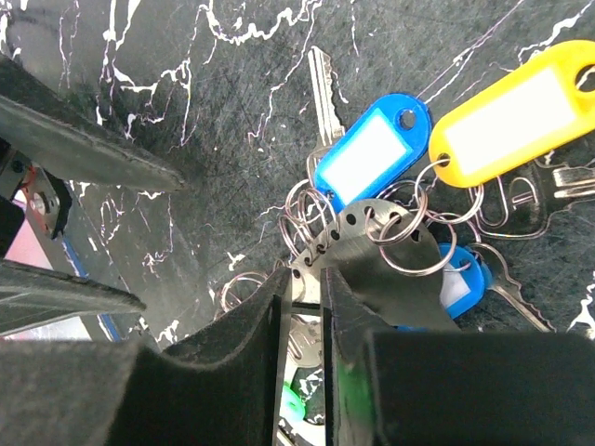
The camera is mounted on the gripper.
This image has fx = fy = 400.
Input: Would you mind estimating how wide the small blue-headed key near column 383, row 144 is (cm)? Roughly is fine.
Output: 2 cm
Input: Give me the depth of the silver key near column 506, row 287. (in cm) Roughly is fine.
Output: 12 cm
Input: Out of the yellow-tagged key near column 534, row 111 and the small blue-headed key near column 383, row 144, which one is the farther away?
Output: the small blue-headed key
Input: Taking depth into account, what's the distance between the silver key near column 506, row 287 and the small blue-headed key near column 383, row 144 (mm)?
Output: 56 mm
